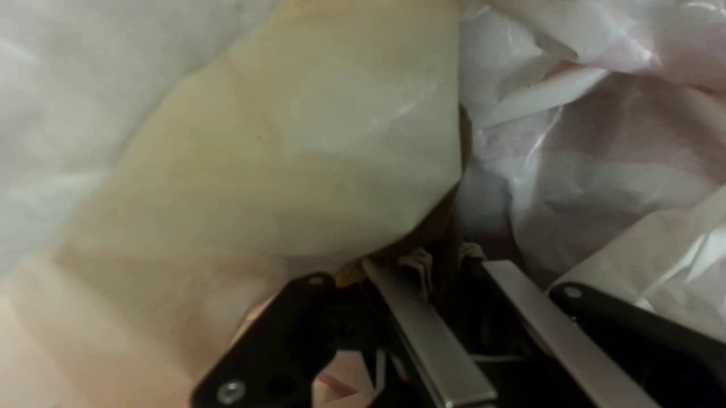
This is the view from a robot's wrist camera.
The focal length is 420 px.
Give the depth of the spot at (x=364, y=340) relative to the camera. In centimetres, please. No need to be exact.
11 centimeters
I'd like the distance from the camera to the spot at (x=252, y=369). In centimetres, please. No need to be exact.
8 centimeters
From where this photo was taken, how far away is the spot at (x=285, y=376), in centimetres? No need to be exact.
8 centimeters
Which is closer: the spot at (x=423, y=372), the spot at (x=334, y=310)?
the spot at (x=423, y=372)
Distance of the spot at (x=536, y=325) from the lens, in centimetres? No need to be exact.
9 centimeters
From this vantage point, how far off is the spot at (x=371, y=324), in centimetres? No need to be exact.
11 centimeters
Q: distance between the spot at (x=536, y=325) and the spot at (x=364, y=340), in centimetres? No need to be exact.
4 centimeters
